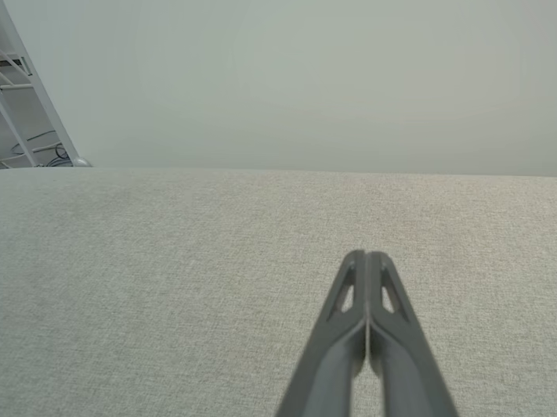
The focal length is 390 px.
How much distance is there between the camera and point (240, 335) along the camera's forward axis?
0.28 meters

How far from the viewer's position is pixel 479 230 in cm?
33.2

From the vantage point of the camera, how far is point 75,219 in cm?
45.1

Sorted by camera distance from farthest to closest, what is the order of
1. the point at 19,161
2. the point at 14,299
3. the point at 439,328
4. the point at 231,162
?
the point at 19,161 → the point at 231,162 → the point at 14,299 → the point at 439,328

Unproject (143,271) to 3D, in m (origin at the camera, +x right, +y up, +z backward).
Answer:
(-0.113, -0.054, -0.355)

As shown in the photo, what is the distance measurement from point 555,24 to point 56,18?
2.620 ft

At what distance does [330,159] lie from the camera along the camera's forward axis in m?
0.71

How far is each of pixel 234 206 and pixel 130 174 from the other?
0.20 m

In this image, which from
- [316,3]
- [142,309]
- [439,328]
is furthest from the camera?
[316,3]

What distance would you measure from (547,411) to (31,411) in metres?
0.32

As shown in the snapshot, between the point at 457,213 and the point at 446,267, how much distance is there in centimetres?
8.7

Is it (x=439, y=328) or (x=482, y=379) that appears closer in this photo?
(x=482, y=379)

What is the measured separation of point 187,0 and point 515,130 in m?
0.55

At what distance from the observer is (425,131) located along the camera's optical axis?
0.62 metres

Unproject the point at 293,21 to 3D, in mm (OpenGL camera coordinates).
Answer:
(24, 283, -598)

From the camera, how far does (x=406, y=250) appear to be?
32.0 centimetres

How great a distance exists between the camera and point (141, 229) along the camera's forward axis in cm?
41.1

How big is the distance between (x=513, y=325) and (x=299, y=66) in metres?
0.52

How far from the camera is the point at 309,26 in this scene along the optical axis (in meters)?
0.59

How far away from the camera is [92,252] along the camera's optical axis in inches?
15.38

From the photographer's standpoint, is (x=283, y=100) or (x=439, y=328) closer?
(x=439, y=328)

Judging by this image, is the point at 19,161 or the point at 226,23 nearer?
the point at 226,23

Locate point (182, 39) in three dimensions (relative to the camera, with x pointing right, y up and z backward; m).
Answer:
(-0.154, 0.277, -0.680)
